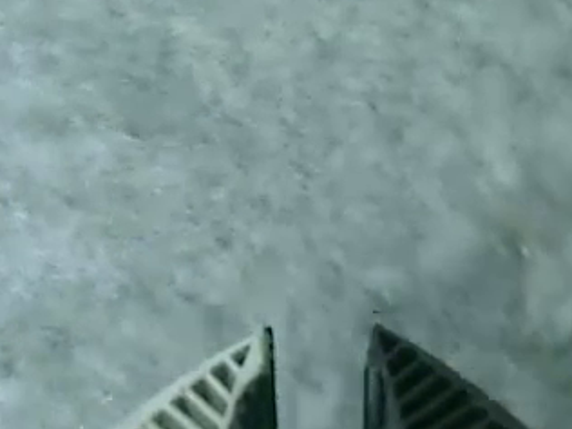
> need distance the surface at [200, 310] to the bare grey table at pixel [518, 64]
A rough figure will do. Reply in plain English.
Just about 8 centimeters.
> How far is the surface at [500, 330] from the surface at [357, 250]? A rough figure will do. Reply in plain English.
~3 centimeters
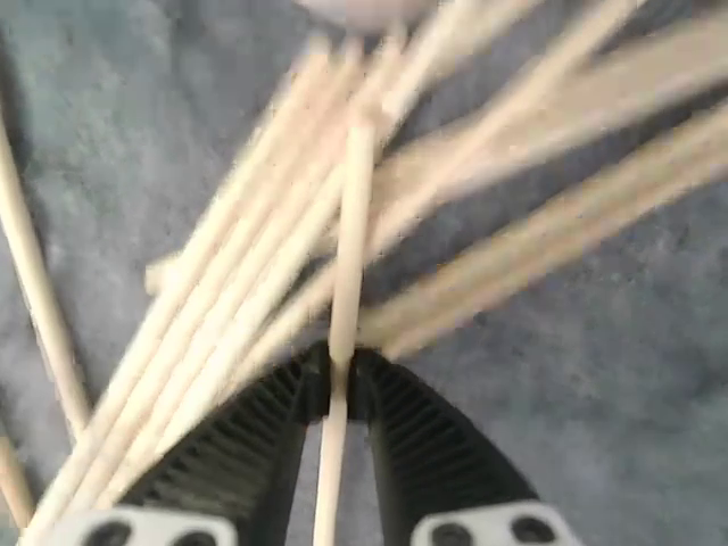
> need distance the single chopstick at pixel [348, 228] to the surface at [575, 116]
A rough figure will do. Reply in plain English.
Just about 5 centimeters.
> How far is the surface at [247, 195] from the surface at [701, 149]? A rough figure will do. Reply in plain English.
~10 centimeters
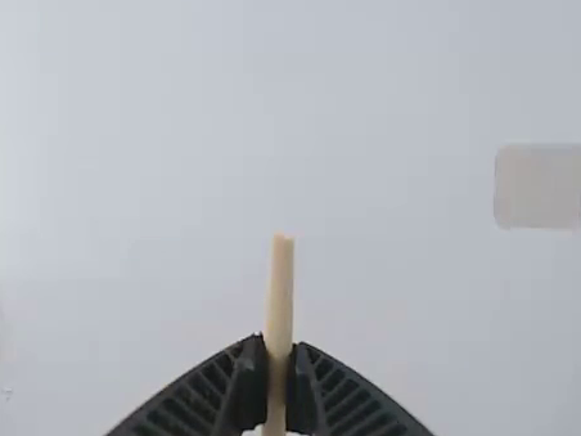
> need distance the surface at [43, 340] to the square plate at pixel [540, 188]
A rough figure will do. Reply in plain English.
Just about 49 centimeters.
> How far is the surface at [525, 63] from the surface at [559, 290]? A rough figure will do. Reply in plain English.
~16 centimeters
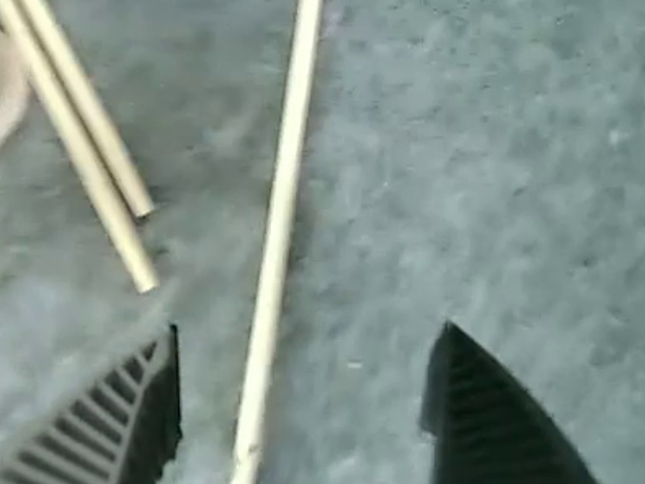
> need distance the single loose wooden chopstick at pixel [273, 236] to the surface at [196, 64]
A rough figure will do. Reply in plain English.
Just about 5 centimeters.
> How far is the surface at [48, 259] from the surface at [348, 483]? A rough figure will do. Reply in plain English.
~10 centimeters
